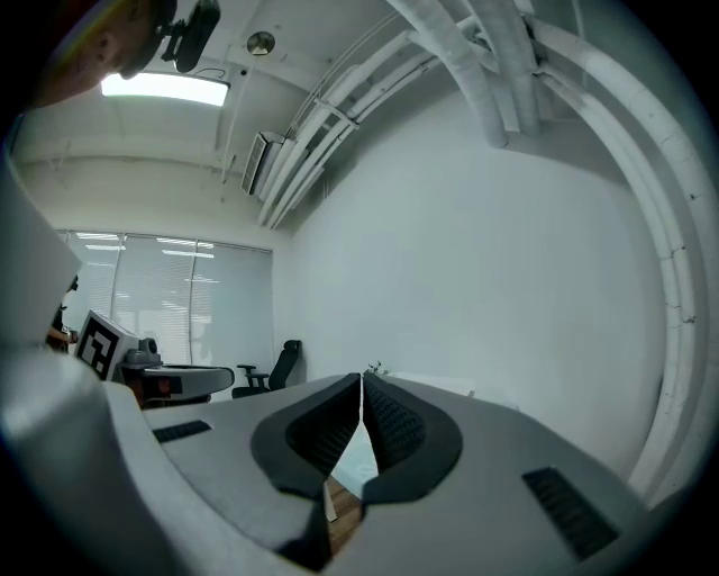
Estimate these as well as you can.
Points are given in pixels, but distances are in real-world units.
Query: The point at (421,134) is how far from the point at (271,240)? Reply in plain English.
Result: From the point at (271,240) to the point at (421,134) it is 93.2 in.
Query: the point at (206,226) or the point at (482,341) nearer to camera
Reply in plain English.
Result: Between the point at (206,226) and the point at (482,341), the one closer to the camera is the point at (482,341).
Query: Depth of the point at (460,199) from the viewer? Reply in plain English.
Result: Seen from the camera, the point at (460,199) lies at a depth of 29.3 in.
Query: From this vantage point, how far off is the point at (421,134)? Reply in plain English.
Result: The scene depth at the point at (421,134) is 35.7 in.
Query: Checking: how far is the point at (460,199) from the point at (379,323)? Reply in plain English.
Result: In the real scene, the point at (460,199) and the point at (379,323) are separated by 34.1 in, point to point.
